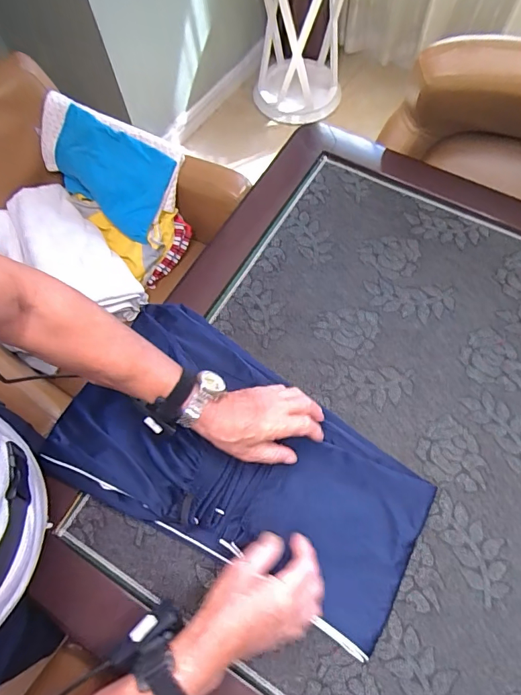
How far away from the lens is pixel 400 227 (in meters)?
0.77

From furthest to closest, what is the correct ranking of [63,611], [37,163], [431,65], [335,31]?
[335,31] > [37,163] > [431,65] > [63,611]

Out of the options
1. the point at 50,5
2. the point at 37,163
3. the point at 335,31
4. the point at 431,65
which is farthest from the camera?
the point at 335,31

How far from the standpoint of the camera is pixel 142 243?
99.9 cm

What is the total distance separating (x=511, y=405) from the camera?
640mm

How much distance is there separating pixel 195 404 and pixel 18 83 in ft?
2.62

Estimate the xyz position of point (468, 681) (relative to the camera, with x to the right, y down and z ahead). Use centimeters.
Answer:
(24.7, 39.6, 50.4)

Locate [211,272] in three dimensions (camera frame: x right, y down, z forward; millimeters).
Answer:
(-128, -197, 1116)

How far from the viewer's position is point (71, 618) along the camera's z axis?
1.754ft

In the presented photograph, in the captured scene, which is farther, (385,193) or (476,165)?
(476,165)

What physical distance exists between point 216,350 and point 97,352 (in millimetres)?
232

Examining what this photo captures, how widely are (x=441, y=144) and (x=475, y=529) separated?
926 millimetres

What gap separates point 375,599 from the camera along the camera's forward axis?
524 mm

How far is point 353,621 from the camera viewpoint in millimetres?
512

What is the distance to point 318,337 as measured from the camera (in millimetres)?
689

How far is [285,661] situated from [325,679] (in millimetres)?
50

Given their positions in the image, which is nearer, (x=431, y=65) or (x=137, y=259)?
(x=431, y=65)

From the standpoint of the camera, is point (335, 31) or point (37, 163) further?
point (335, 31)

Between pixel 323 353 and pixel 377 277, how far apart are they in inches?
6.82

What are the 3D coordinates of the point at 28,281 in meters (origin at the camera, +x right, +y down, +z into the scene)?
(-0.223, -0.063, 0.408)

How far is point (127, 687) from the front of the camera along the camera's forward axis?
36.7 centimetres

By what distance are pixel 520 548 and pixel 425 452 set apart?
6.42 inches

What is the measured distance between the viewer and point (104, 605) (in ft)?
1.77
